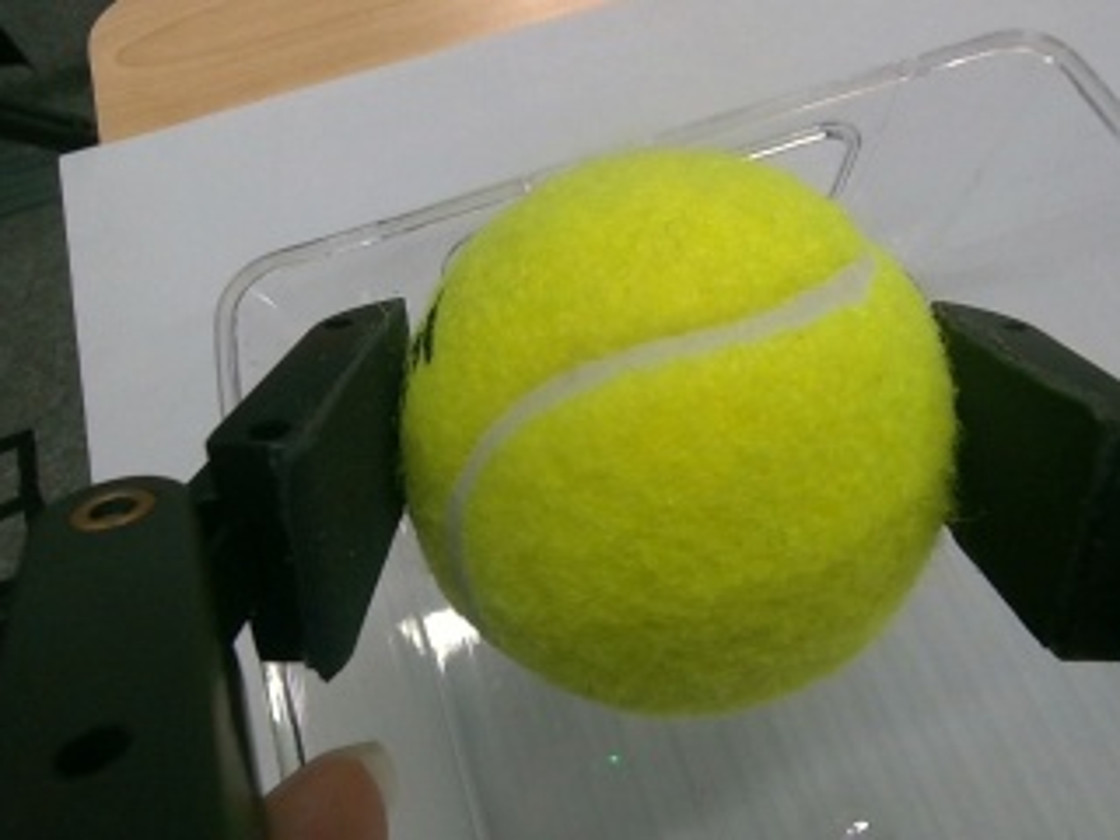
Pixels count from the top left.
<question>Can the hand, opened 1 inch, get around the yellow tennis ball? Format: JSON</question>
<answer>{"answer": false}</answer>
